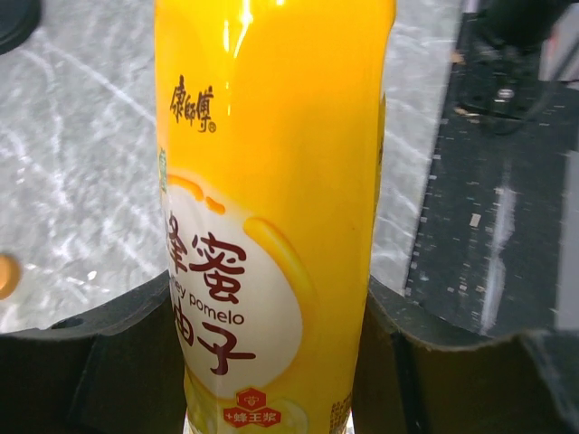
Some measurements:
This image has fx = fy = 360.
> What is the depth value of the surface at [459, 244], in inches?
11.7in
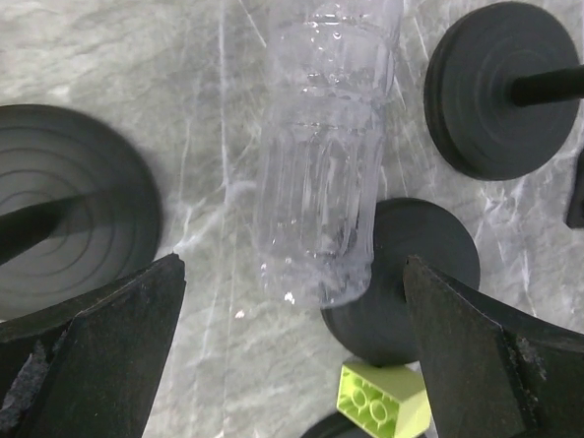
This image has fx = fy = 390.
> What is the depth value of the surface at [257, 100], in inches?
8.5in
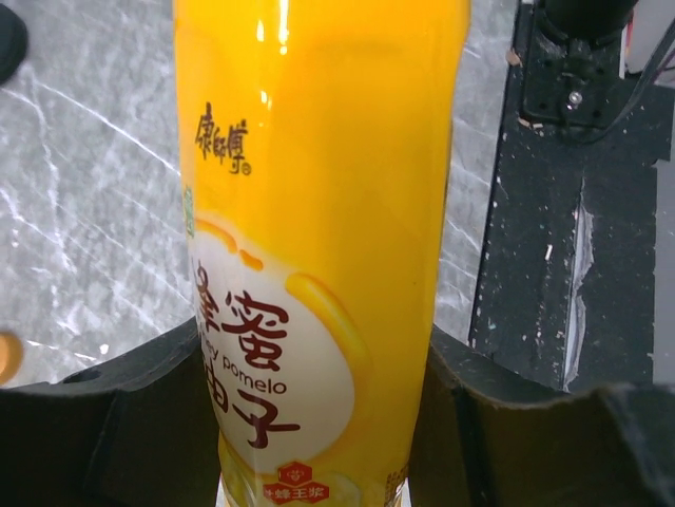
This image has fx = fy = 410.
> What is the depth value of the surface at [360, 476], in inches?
3.4in
